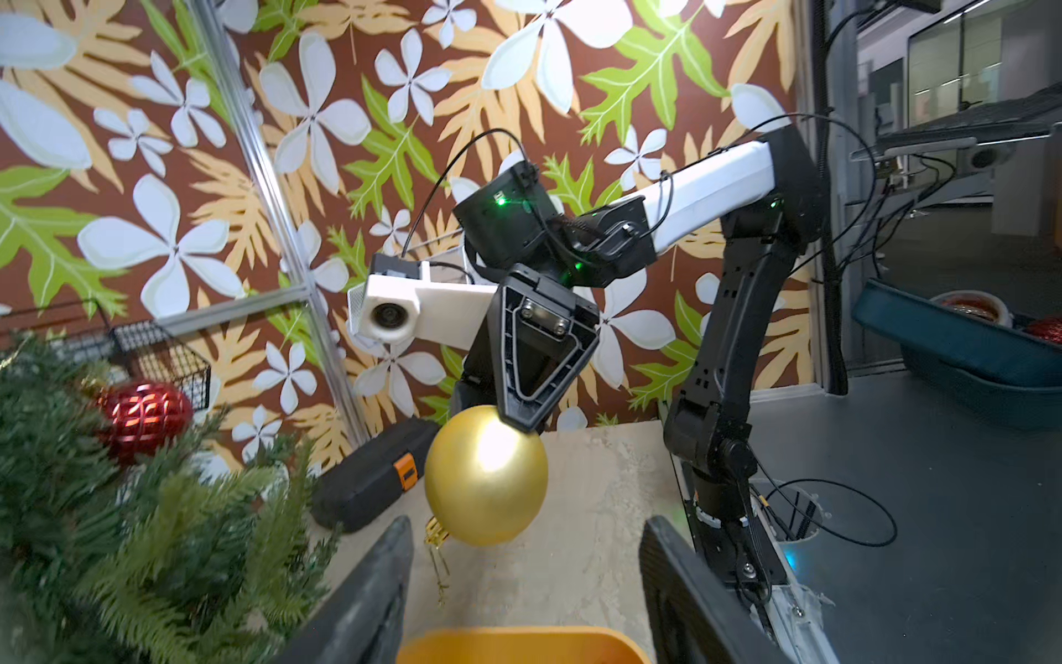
**How broad is the gold ornament at (484,468)?
A: 11.4 cm
B: 5.5 cm
C: 23.6 cm**
B: 5.5 cm

**what depth is the red faceted ornament at (145,409) at
A: 12.2 cm
B: 24.1 cm**
B: 24.1 cm

**Give me the depth of the gold ornament at (484,468).
A: 31.7 cm
B: 15.7 cm**
B: 15.7 cm

